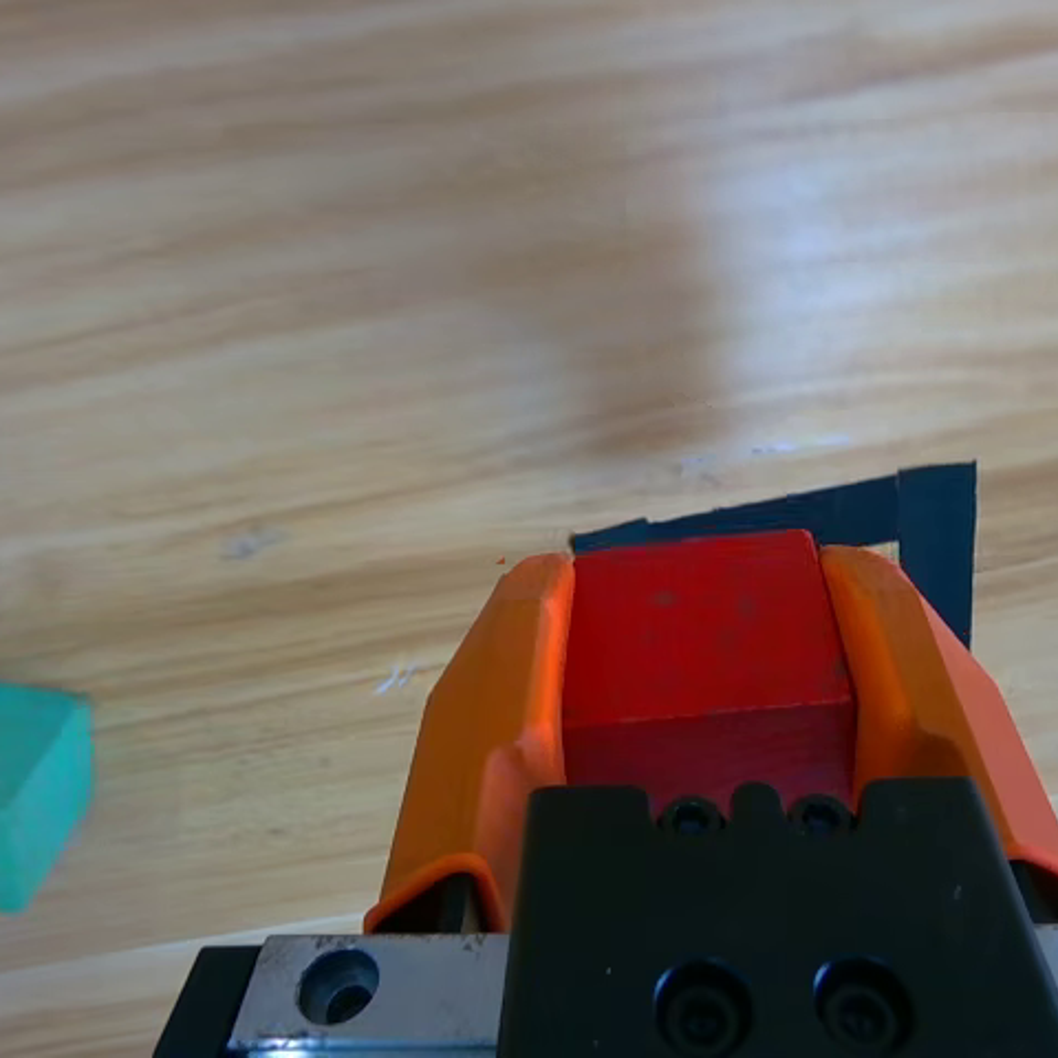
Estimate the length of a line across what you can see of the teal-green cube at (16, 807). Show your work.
True span ≈ 5.7 cm
Edges: (16, 686), (16, 911)
Span in the image = 911 − 686 = 225 px
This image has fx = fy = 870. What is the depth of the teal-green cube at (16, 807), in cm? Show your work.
Depth = focal length × true span ÷ span in the image = 870 × 5.7 ÷ 225 = 22.0 cm
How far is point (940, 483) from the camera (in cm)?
21.7
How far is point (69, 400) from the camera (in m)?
0.192
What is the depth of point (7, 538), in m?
0.209
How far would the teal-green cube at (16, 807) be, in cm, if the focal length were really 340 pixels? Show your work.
Depth = focal length × true span ÷ span in the image = 340 × 5.7 ÷ 225 = 8.6 cm
